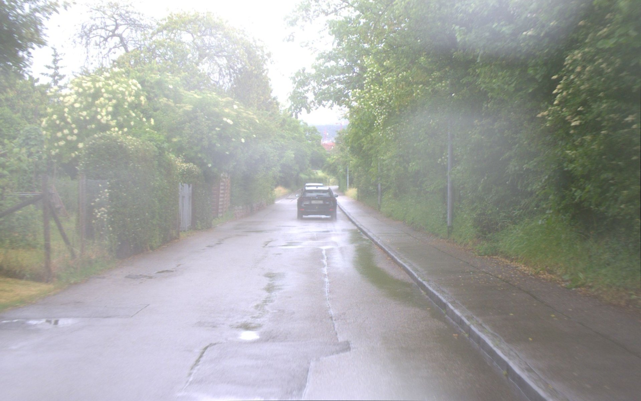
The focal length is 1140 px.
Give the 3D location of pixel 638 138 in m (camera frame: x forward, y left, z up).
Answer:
(11.28, -3.16, 0.57)

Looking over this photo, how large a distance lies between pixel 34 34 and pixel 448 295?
572 centimetres

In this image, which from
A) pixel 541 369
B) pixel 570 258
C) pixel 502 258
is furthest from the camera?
pixel 502 258

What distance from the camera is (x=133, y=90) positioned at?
3738 cm

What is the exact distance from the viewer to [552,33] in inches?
473

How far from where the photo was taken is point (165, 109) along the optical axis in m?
41.2

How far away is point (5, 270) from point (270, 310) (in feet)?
15.0

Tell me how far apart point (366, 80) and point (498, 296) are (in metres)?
17.9

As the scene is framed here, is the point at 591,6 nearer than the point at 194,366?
No

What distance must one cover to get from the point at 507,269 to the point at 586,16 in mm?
4832

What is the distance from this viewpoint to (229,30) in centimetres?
5643

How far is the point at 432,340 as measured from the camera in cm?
1093

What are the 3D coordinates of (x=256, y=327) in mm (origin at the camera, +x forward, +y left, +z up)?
(11978, 646, -1360)

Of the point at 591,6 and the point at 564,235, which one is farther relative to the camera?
the point at 564,235

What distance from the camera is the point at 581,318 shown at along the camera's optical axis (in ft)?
36.5

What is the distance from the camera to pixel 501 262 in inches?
730

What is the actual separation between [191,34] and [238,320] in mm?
40307

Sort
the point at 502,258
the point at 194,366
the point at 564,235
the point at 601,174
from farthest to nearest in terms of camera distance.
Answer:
1. the point at 502,258
2. the point at 564,235
3. the point at 601,174
4. the point at 194,366

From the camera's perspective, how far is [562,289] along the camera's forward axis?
45.0 ft

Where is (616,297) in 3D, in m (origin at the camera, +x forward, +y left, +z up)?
(12.34, -3.21, -1.09)

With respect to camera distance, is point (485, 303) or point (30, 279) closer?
point (485, 303)

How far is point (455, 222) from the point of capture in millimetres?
28766

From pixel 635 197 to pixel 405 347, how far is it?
3.45 m
